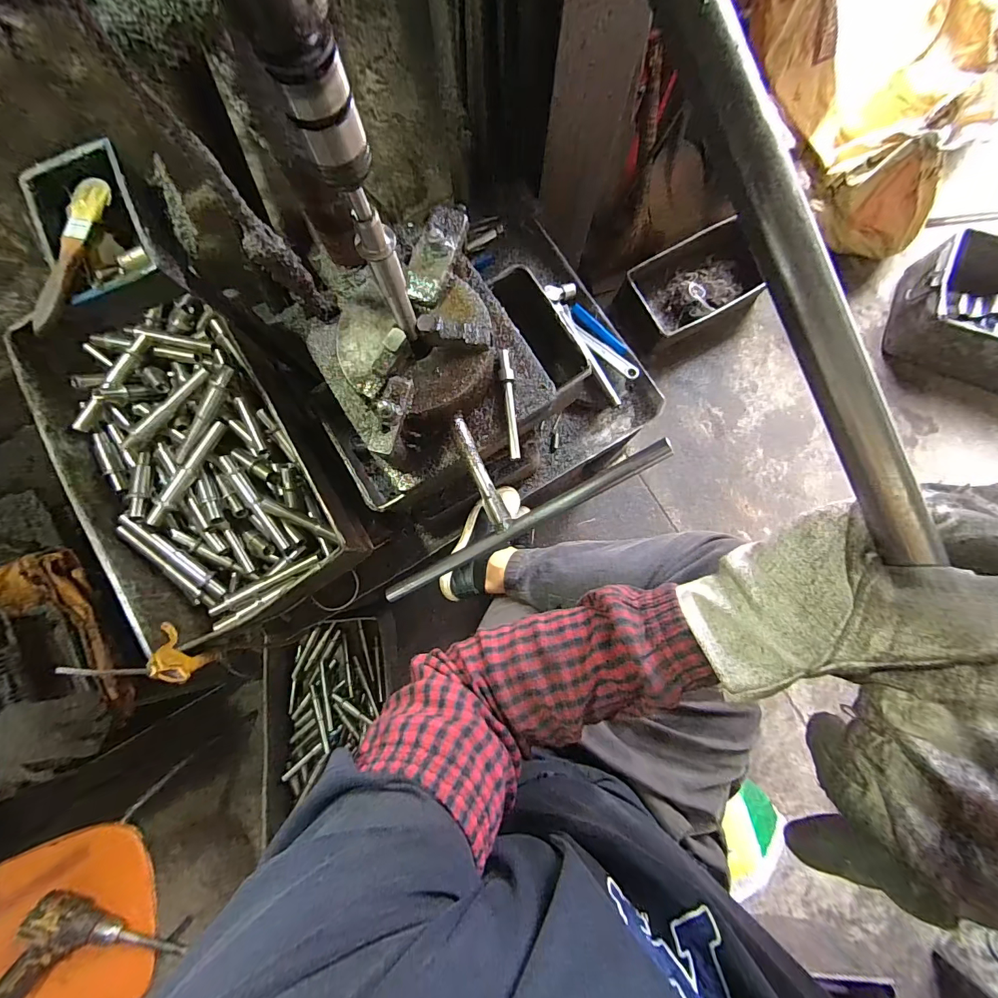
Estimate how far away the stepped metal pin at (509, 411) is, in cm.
57.8
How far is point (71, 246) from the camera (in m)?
0.38
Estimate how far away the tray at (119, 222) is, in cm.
42.3
